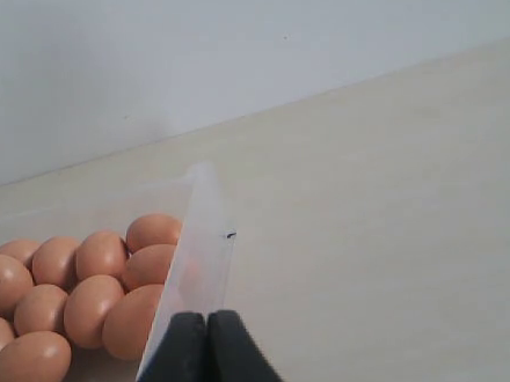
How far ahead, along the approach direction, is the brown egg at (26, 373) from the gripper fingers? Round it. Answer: 20 cm.
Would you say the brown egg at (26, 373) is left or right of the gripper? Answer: Left.
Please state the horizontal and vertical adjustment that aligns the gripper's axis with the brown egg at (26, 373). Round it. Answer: 11 cm left, then 16 cm down.
